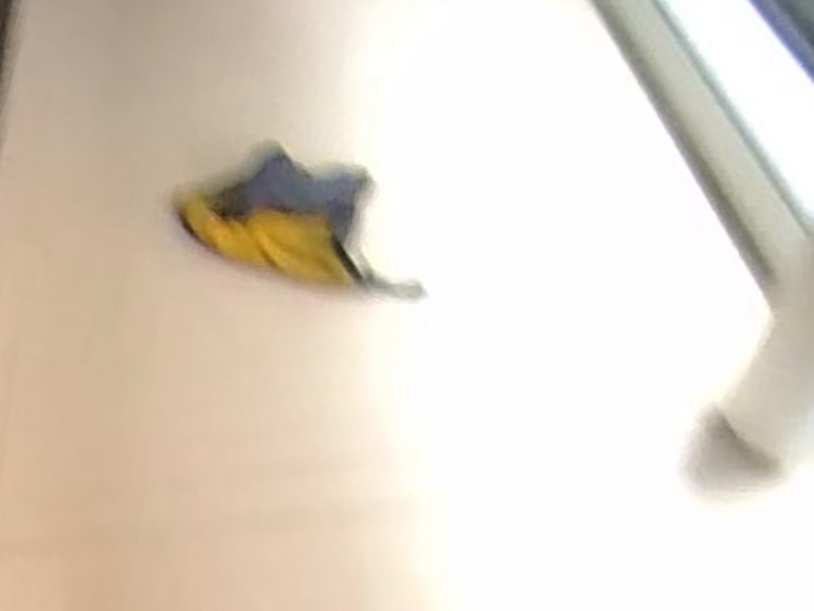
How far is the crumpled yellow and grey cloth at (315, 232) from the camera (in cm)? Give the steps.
Opposite edges: (177, 217), (421, 285)
Real span ≈ 19.9 cm
Span in the image = sqrt((421 - 177)^2 + (285 - 217)^2) = 253 px
Focal length ≈ 960 px
Distance = focal length * real span / span in the image = 960 * 19.9 / 253 = 75.5 cm
